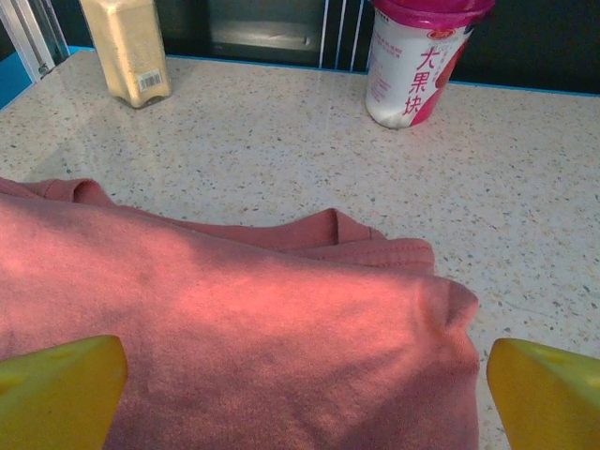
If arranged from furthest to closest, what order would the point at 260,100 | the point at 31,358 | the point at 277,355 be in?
the point at 260,100
the point at 277,355
the point at 31,358

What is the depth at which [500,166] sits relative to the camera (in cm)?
29.5

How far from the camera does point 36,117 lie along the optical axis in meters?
0.299

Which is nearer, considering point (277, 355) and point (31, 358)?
point (31, 358)

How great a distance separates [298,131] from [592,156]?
25.7 centimetres

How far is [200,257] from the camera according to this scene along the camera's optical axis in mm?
163

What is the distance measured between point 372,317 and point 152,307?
94 millimetres

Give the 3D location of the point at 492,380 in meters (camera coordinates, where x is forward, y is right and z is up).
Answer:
(0.092, 0.049, -0.039)

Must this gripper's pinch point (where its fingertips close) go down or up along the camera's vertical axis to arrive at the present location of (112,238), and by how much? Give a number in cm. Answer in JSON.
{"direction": "up", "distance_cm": 2.8}

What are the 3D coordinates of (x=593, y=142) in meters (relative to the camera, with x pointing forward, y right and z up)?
(0.331, 0.270, 0.075)

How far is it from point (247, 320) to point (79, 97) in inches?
11.52

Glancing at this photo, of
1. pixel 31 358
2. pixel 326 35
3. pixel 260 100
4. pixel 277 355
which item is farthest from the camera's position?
pixel 326 35

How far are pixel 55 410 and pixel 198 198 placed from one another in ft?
0.610

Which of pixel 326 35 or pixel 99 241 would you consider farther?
pixel 326 35

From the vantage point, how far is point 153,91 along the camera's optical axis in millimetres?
317

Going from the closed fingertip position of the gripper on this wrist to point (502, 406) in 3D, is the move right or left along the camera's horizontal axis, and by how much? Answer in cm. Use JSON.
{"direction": "right", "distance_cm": 4.8}

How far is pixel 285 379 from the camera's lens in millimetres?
144

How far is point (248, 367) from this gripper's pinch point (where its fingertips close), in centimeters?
6.4

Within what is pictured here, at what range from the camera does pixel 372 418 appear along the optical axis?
134 millimetres

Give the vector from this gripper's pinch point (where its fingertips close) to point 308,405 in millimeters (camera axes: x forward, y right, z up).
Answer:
(45, 2, -34)

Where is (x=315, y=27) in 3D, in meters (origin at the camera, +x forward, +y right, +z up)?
(0.398, 0.017, 0.216)

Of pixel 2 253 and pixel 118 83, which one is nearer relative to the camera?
pixel 2 253

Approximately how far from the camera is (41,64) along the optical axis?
0.395 meters

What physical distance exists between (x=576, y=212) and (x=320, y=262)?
8.53 inches

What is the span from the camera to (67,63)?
0.370 metres

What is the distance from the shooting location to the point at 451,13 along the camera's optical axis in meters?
0.239

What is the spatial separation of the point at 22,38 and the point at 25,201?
31.4 centimetres
